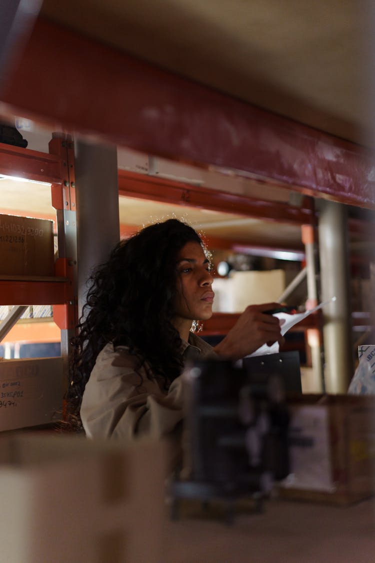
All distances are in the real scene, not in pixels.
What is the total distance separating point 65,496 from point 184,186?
2.38 m

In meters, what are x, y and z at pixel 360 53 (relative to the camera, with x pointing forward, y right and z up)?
(0.72, 0.20, 0.26)

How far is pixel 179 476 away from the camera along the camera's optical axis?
1.56 ft

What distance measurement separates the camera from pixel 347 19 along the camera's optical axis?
27.4 inches

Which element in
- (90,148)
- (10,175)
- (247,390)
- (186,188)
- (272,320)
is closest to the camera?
(247,390)

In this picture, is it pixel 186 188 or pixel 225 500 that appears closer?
pixel 225 500

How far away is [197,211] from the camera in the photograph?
3443 millimetres

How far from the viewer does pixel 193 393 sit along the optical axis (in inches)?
18.1

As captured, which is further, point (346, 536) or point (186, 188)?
point (186, 188)

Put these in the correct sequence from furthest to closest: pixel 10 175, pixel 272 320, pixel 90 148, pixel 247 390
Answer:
pixel 10 175
pixel 90 148
pixel 272 320
pixel 247 390

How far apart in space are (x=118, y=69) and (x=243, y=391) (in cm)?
49

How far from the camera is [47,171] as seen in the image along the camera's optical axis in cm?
226

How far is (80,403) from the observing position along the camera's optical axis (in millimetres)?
1385

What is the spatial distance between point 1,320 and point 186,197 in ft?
3.26

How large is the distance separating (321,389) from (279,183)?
0.39 m

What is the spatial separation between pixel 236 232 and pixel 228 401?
12.7 feet

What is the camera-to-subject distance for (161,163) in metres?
1.11

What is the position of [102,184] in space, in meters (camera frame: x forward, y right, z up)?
(1.63, -0.22, 0.26)

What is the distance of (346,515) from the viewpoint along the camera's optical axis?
0.51 meters

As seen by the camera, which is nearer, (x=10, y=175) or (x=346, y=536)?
(x=346, y=536)

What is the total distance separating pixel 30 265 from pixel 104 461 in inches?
73.7

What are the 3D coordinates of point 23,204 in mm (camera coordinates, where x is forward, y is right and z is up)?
(2891, -767, 358)

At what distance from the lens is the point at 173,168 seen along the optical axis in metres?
1.25
